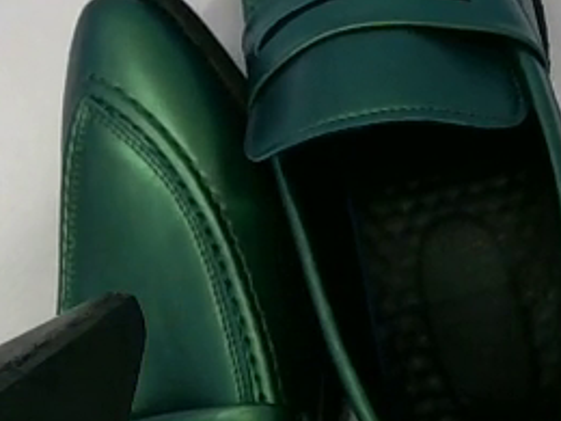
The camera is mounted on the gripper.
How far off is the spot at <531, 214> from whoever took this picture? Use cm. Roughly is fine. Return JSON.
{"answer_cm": 26}
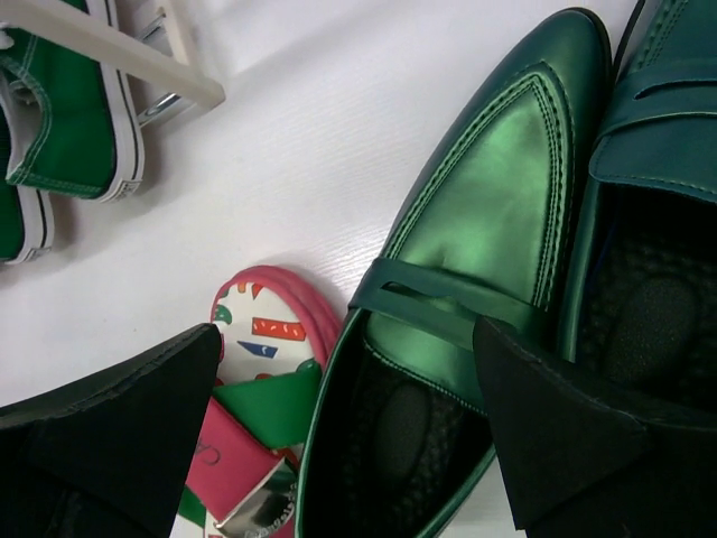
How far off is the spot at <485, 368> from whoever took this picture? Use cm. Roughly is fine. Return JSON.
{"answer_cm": 13}
